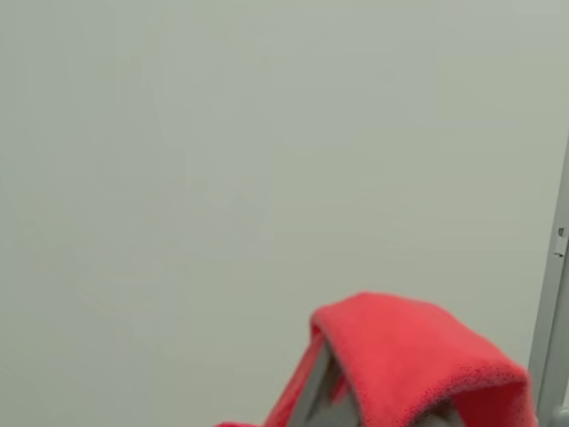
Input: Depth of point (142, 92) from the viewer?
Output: Somewhere near 59.7 centimetres.
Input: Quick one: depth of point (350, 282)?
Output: I'd estimate 69.3 centimetres.
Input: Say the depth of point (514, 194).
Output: It's 73.6 centimetres away.
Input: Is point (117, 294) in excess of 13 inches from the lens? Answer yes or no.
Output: Yes.
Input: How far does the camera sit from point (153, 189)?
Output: Estimated at 61.5 centimetres.
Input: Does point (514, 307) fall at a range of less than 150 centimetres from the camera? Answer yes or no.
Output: Yes.
